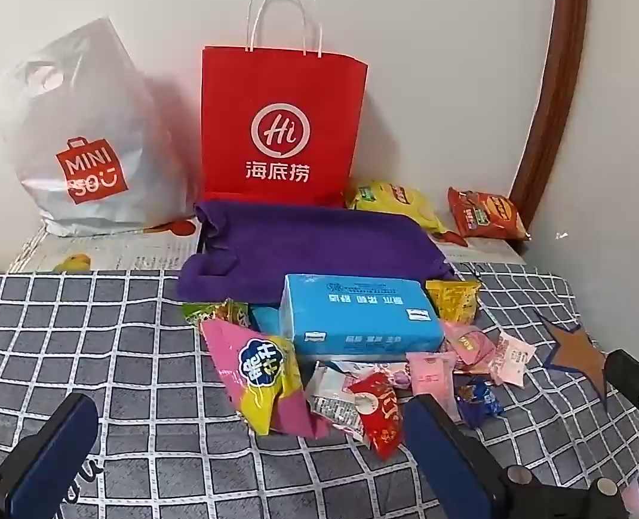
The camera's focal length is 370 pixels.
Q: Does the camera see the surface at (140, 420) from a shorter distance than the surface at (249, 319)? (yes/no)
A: yes
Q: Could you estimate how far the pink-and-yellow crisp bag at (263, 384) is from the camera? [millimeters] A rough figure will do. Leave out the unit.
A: 261
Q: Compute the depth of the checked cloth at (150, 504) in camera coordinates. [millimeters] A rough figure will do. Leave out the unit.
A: 200
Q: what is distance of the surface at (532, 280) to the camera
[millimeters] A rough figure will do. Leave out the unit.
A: 583
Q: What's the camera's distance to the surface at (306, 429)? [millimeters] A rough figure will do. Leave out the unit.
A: 280
